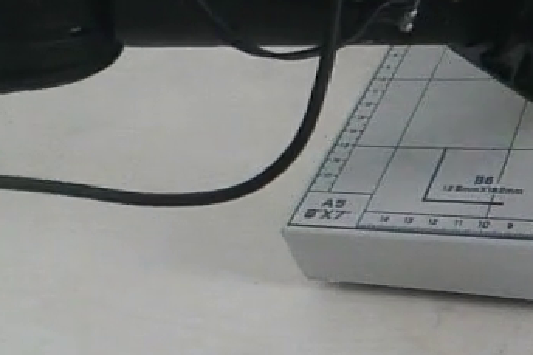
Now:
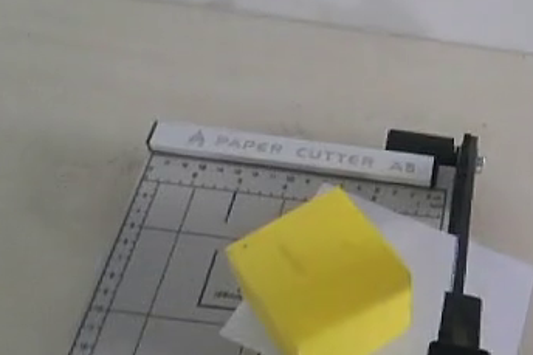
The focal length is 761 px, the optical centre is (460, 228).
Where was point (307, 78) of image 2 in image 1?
out of view
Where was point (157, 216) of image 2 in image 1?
hidden
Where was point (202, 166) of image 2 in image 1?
out of view
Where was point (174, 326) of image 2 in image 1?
[457, 84]
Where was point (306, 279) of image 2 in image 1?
out of view
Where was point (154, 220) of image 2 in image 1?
hidden
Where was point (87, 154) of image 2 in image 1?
hidden
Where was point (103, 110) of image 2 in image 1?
hidden
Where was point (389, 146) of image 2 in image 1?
out of view
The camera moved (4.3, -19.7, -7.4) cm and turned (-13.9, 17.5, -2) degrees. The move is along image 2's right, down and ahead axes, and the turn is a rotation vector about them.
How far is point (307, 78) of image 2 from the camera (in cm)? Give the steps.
In image 1: out of view, so can't triangulate
Depth ≈ 51.9 cm
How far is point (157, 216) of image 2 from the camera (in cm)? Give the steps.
In image 1: hidden, so can't triangulate
Depth ≈ 41.3 cm
